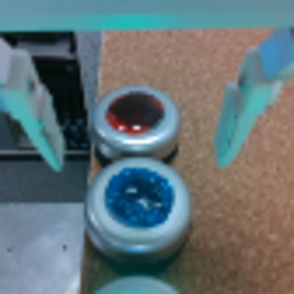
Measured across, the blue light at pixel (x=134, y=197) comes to 4.0 centimeters.
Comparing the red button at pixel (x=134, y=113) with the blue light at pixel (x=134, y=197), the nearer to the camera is the blue light.
